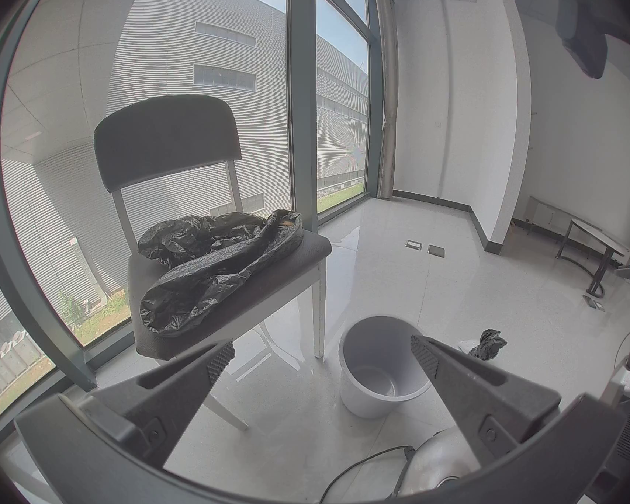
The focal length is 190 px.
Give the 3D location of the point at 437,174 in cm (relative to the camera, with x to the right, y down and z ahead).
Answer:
(161.6, -101.6, 214.1)

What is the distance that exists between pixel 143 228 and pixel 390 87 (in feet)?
8.724

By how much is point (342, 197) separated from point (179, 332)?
1.978 m

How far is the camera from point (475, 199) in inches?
72.27

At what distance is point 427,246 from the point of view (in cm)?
128.2

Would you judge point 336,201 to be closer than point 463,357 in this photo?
No

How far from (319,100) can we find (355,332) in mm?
1565

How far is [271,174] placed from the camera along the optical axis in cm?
111.3

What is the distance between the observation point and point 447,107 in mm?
1672

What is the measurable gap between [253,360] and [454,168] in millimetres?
2839

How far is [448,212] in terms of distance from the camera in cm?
202.6

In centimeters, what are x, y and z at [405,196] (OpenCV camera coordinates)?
(129.0, -78.2, 249.1)

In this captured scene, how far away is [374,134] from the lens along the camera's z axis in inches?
81.51

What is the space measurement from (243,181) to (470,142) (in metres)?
2.606

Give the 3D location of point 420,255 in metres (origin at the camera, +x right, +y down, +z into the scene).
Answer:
(0.707, 0.025, 1.185)

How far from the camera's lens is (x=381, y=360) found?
53.8 centimetres

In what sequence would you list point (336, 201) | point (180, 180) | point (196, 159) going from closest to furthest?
point (196, 159)
point (180, 180)
point (336, 201)

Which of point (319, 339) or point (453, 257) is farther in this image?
point (453, 257)

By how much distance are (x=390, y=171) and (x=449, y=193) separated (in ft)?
2.868

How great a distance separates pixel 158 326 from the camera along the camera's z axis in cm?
16.6

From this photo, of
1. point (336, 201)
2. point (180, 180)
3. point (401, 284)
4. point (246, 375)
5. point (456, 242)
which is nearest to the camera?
point (246, 375)

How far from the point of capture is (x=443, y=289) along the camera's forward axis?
34.79 inches

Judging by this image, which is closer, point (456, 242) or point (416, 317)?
point (416, 317)
